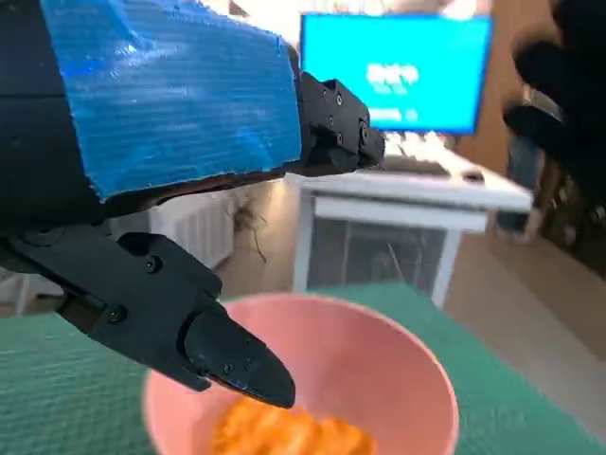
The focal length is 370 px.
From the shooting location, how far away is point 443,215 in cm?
110.4

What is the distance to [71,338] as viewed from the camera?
15.76 inches

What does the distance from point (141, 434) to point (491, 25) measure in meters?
1.323

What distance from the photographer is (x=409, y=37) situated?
112.5 centimetres

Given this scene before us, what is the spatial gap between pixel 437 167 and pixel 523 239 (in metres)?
2.162

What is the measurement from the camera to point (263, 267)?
189.7cm

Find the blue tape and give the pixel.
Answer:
(170, 100)

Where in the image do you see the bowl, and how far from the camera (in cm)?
(397, 370), 27.7 cm

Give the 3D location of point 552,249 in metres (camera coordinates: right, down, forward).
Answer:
(1.976, 0.156, 2.899)

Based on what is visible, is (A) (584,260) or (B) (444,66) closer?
(B) (444,66)

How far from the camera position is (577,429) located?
33.6 centimetres

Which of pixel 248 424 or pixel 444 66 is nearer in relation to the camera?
pixel 248 424

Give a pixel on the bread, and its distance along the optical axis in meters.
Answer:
[284, 434], 0.233 meters

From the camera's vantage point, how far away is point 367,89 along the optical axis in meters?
1.177

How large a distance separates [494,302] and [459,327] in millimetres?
1797

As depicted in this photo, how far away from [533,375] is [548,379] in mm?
57

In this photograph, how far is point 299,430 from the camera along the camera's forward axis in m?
0.236

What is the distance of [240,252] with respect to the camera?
2043 millimetres

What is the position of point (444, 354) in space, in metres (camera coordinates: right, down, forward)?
(0.165, 0.144, 0.426)

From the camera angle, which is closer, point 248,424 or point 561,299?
point 248,424
